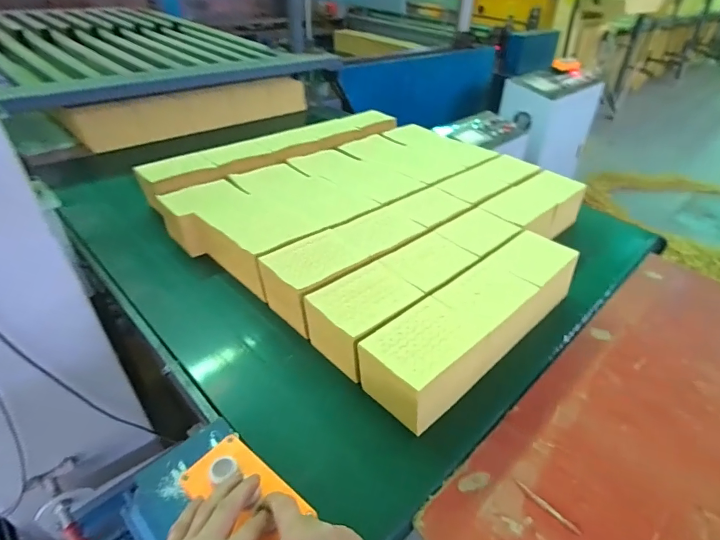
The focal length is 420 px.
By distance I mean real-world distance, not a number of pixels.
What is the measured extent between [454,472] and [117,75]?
1598mm

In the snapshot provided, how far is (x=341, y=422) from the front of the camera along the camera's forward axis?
64.7 cm

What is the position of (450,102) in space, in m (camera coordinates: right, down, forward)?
(0.557, -1.017, 2.546)

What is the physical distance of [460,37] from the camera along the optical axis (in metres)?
2.387

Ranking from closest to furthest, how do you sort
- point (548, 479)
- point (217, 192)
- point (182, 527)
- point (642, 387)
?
point (182, 527) → point (548, 479) → point (642, 387) → point (217, 192)

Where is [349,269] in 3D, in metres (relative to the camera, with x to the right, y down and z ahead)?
(-0.016, -0.002, 0.737)

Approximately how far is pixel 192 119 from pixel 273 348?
1120 mm

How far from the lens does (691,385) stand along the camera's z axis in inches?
26.33

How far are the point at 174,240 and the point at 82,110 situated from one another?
687mm

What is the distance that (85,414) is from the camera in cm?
94.7

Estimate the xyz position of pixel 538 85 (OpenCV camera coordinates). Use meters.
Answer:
(0.931, -0.959, 2.134)

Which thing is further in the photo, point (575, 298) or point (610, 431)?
point (575, 298)

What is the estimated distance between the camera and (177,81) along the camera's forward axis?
1.516 m

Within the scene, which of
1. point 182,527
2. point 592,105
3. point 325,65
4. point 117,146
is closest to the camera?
point 182,527

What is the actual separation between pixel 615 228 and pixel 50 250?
1.271 meters

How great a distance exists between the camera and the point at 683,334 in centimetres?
75.6

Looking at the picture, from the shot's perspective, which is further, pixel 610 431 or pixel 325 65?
pixel 325 65

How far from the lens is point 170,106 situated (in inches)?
58.98

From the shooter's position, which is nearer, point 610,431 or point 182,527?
point 182,527

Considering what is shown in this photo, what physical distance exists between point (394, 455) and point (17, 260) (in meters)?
0.696

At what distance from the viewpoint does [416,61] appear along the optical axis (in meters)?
2.128

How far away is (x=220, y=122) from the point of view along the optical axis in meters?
1.573

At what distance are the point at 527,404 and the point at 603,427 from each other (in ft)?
0.365
